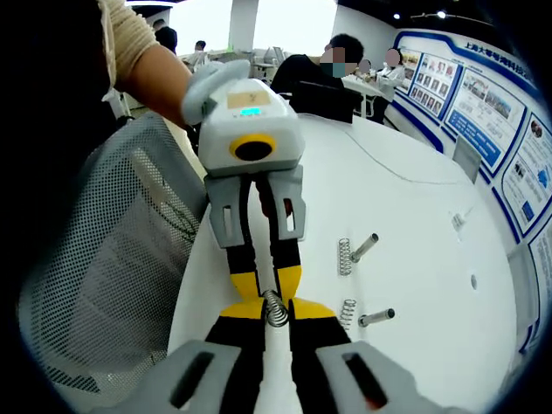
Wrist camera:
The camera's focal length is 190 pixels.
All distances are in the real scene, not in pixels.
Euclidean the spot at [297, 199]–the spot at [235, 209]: 0.05 meters
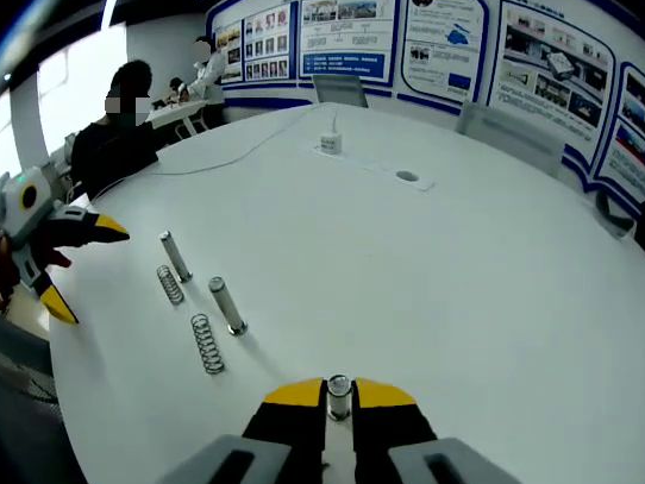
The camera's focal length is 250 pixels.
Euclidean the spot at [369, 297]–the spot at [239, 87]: 4.12 meters
